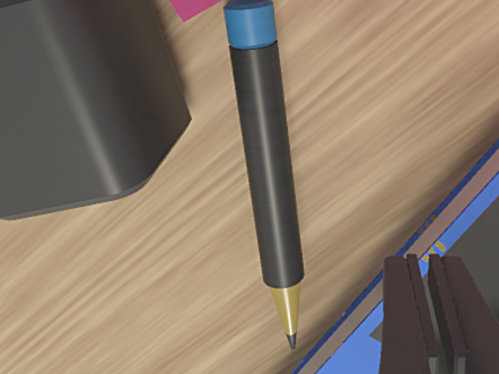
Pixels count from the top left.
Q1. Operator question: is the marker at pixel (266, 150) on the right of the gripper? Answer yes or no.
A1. no

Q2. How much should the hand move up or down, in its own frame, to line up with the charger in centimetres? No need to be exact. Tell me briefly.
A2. Around 3 cm up, I think.

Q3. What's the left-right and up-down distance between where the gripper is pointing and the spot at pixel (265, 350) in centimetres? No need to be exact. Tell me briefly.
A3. About 4 cm to the left and 7 cm down.

